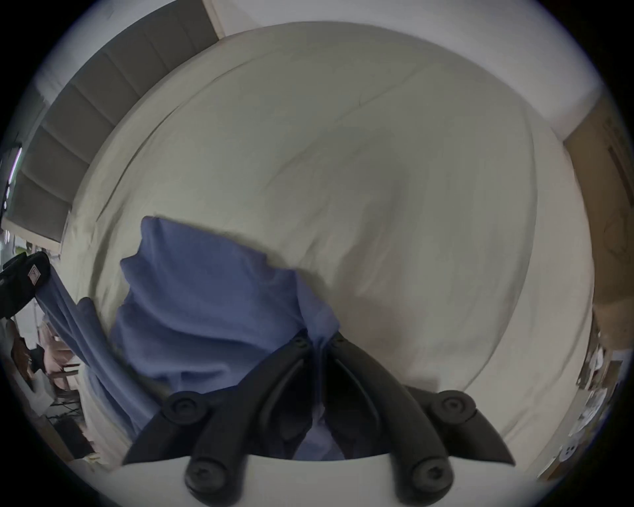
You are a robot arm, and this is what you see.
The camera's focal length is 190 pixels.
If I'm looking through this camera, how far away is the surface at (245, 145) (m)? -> 0.142 m.
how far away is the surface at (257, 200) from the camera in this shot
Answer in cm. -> Estimated at 12.8 cm.
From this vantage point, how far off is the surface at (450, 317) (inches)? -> It's about 3.9 in away.
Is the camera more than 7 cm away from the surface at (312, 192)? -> yes
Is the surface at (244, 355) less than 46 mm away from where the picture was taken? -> no
